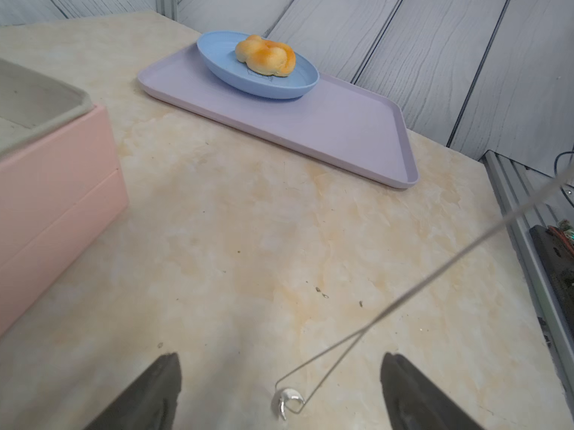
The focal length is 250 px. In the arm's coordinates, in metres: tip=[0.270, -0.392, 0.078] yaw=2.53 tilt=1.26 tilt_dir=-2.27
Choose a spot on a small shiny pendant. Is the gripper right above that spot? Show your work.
Small shiny pendant: pixel (288, 398)
Going straight down, the gripper lands at: (245, 397)
Gap right in the image ≈ 0.025 m
Gap up in the image ≈ 0.001 m
Image right, in the arm's axes = (cos(yaw), sin(yaw)) = (cos(2.53), sin(2.53)) = (-0.819, 0.574)
Image up, in the arm's axes = (-sin(yaw), cos(yaw)) = (-0.574, -0.819)
Move = gap right * image right + gap up * image up = 0.025 * (-0.819, 0.574) + 0.001 * (-0.574, -0.819) = (-0.021, 0.014) m
Target = tip + move = (0.270, -0.392) + (-0.021, 0.014) = (0.249, -0.378) m
Length of the move = sqrt((-0.021)^2 + 0.014^2) = 0.025 m
Lined up (within 0.02 m)? 0.025 >= 0.02, so no
